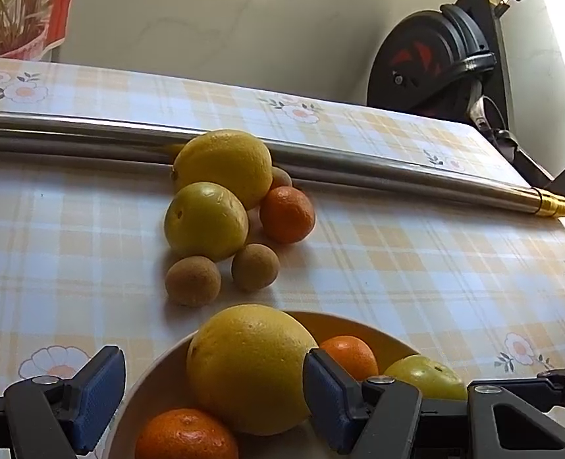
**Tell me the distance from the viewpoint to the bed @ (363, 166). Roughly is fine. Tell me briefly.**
There isn't a bed in this view.

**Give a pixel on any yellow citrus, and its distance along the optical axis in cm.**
(251, 369), 18 cm

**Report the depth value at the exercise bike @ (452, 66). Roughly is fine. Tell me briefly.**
The camera depth at the exercise bike @ (452, 66) is 115 cm.

